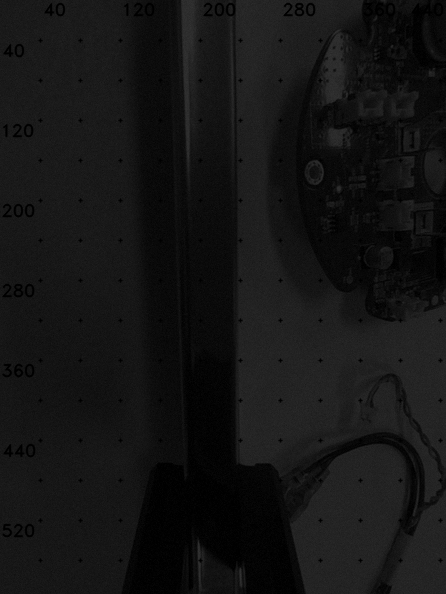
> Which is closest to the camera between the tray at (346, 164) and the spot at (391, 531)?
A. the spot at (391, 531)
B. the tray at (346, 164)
B. the tray at (346, 164)
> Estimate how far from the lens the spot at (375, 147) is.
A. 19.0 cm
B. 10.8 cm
B. 10.8 cm
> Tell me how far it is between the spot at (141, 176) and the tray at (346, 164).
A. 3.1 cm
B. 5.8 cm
B. 5.8 cm
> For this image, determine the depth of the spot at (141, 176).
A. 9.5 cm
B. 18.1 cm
A. 9.5 cm
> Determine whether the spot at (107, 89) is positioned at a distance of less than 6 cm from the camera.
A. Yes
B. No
B. No
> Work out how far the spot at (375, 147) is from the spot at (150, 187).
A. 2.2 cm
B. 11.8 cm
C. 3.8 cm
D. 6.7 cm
D. 6.7 cm
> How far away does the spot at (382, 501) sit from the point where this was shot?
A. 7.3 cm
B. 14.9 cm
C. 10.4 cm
B. 14.9 cm
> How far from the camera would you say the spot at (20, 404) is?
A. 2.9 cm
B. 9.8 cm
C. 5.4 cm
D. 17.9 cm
B. 9.8 cm
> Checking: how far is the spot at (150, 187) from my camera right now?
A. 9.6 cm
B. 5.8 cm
A. 9.6 cm
